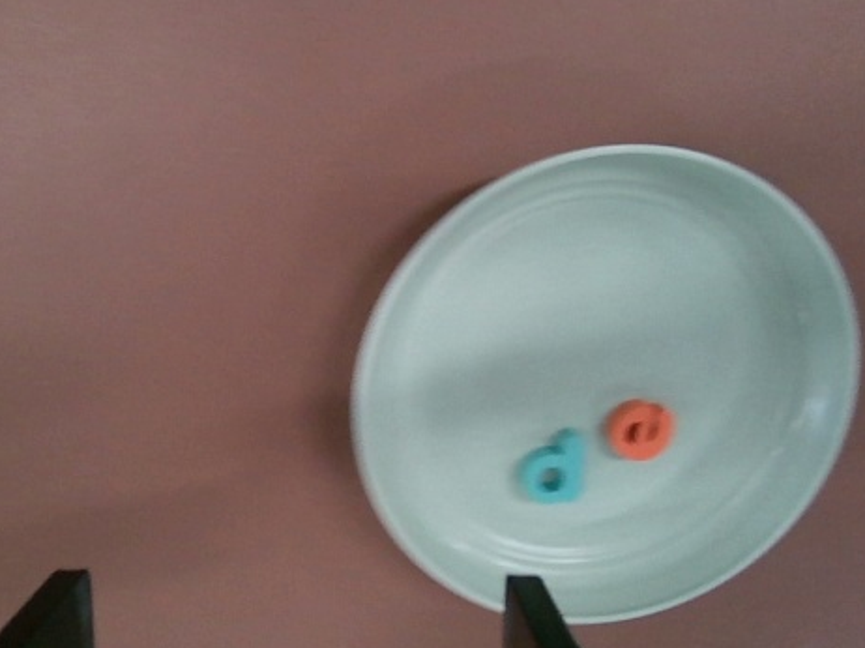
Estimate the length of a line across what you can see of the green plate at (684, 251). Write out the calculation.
True size ~ 19.8 cm
Opposite edges: (362, 339), (848, 426)
Apparent size = sqrt((848 - 362)**2 + (426 - 339)**2) = 494 px
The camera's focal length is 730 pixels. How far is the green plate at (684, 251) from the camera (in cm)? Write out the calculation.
Distance from the camera = focal length * true size / apparent size = 730 * 19.8 / 494 = 29.3 cm
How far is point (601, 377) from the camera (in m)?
0.301
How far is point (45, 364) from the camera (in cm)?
29.2
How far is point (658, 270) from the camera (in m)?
0.290
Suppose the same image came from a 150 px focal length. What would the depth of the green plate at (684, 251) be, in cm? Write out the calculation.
Distance from the camera = focal length * true size / apparent size = 150 * 19.8 / 494 = 6.0 cm
